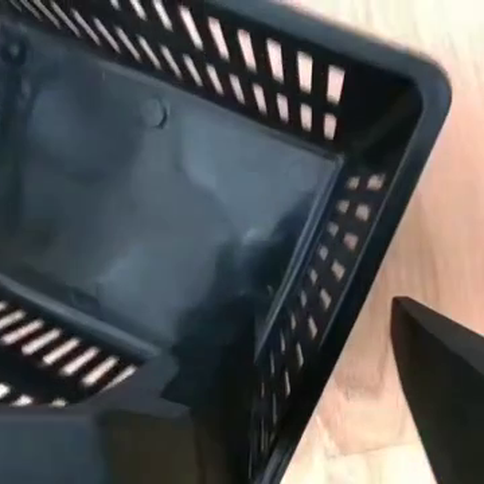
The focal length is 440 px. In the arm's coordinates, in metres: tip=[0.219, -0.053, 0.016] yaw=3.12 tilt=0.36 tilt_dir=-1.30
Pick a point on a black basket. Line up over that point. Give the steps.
Black basket: at (140, 160)
Going straight down, the gripper lands at: (323, 322)
Offset right in the image ≈ -0.058 m
Offset up in the image ≈ 0.047 m
Image right, in the arm's axes = (cos(yaw), sin(yaw)) = (cos(3.12), sin(3.12)) = (-1.000, 0.022)
Image up, in the arm's axes = (-sin(yaw), cos(yaw)) = (-0.022, -1.000)
Move = offset right × image right + offset up × image up = -0.058 × (-1.000, 0.022) + 0.047 × (-0.022, -1.000) = (0.057, -0.048) m
Goal = tip + move = (0.219, -0.053) + (0.057, -0.048) = (0.276, -0.101) m
Distance to move = √(0.057² + (-0.048)²) = 0.075 m
Already lined up (within 0.02 m)? 0.075 ≥ 0.02, so no
